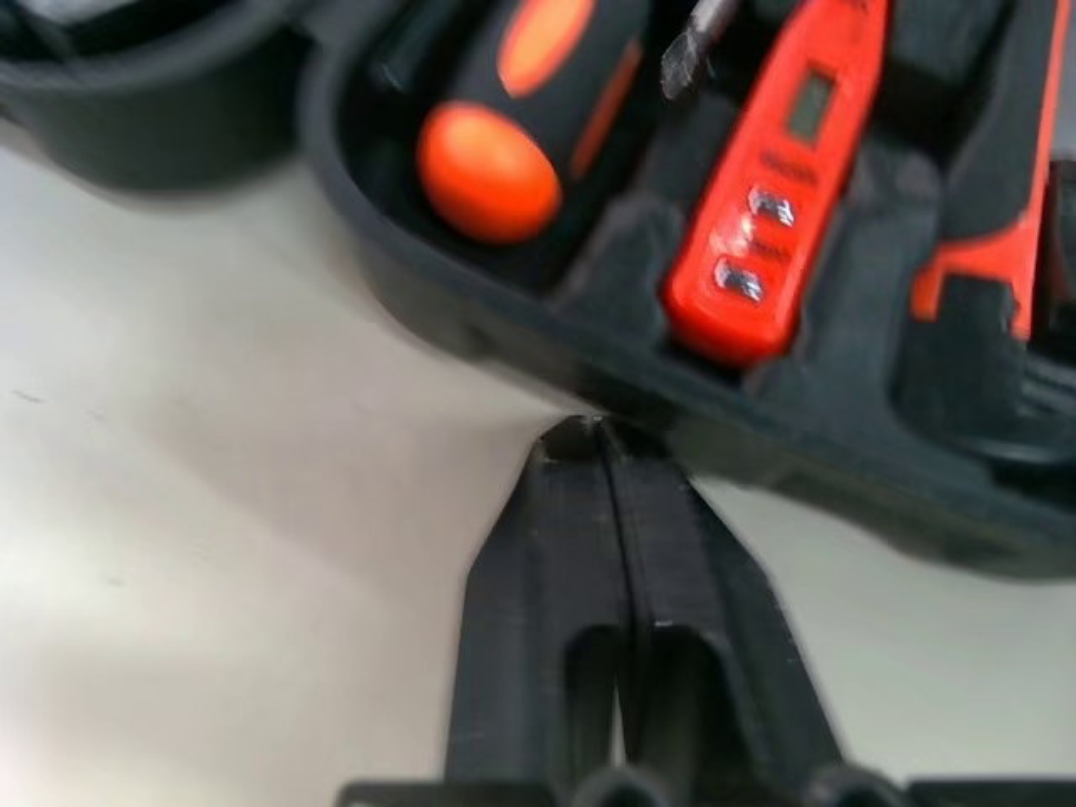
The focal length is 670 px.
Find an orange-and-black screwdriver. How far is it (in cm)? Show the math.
Location: (522, 125)
Edge pixels: (464, 61), (602, 144)
Span in the image = sqrt((602 - 464)**2 + (144 - 61)**2) = 161 px
True span ~ 2.4 cm
Depth = focal length * true span / span in the image = 670 * 2.4 / 161 = 10.0 cm
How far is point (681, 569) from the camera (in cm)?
6.2
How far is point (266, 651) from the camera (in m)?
0.09
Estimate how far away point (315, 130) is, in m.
0.08
